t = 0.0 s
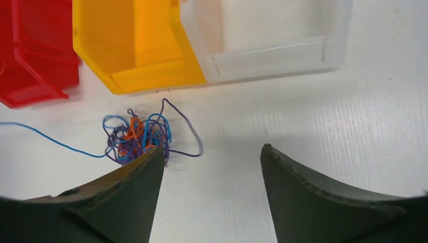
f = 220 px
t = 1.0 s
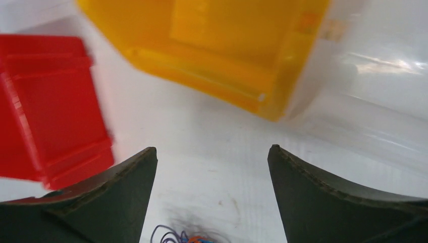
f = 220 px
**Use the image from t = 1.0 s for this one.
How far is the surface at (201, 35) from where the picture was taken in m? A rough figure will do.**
0.18 meters or so.

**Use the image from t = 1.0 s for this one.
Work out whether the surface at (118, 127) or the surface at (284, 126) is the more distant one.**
The more distant is the surface at (118, 127).

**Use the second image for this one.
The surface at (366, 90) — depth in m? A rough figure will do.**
0.14 meters.

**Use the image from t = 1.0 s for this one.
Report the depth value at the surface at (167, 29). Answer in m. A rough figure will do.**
It's about 0.19 meters away.

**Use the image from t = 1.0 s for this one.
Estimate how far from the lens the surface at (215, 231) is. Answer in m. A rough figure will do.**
0.24 meters.

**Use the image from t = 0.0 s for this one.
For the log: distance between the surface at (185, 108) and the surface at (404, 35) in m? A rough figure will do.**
0.22 meters or so.

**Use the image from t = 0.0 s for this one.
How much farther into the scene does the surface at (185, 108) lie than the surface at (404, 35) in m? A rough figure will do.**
0.07 meters, approximately.

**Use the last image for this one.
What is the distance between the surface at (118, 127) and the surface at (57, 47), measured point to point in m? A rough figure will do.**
0.10 meters

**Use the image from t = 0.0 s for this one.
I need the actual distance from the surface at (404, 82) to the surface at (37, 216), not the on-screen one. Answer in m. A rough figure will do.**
I get 0.25 meters.

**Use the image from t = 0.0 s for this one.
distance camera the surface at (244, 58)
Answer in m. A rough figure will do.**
About 0.21 meters from the camera.

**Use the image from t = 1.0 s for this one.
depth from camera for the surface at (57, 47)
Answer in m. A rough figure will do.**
I'd say 0.21 meters.

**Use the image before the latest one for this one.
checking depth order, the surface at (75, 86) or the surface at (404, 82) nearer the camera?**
That's the surface at (404, 82).

